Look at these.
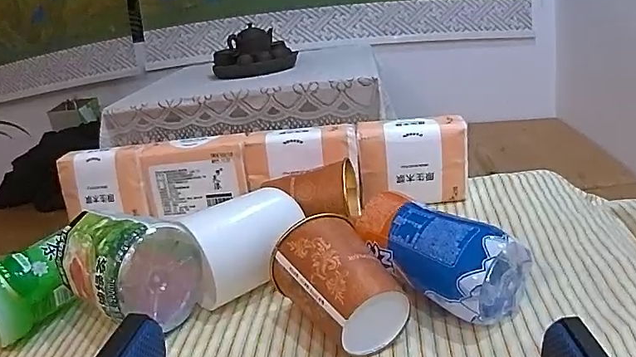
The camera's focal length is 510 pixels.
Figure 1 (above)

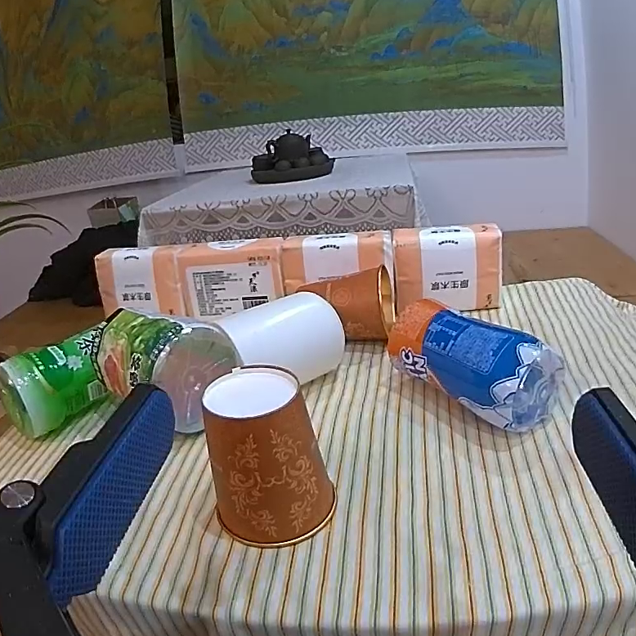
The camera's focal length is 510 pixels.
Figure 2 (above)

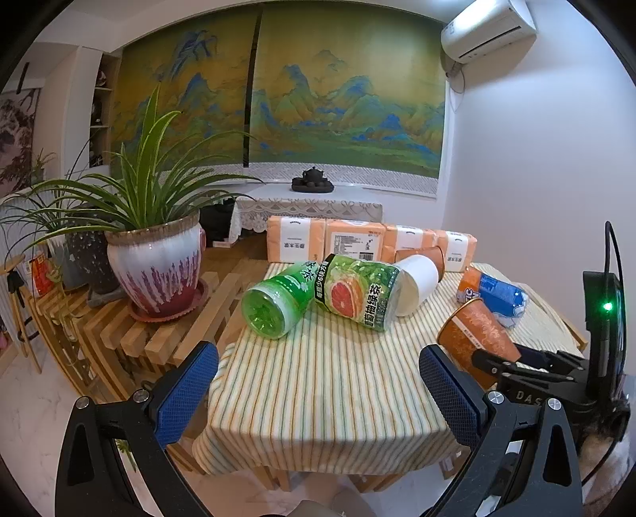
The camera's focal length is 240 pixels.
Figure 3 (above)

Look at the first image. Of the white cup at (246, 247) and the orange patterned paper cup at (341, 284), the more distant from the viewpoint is the white cup.
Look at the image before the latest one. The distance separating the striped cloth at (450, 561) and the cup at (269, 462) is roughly 10.8cm.
